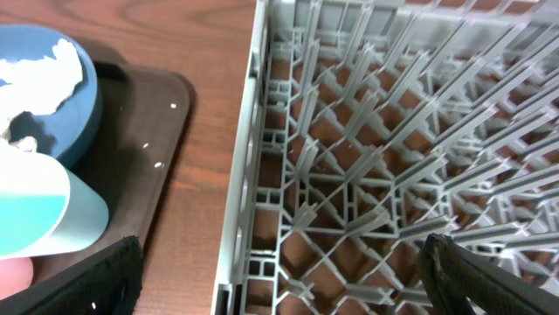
(1) distance from camera to the point at x=37, y=169? Roughly is fine.
Solution: Roughly 22 cm
(2) What's the range from the camera to the point at x=387, y=154? Roughly is fine.
Solution: Roughly 32 cm
(3) Estimate how far the point at x=258, y=200 lies from the point at x=270, y=89 in the physical scene. Roughly is fine.
Solution: Roughly 14 cm
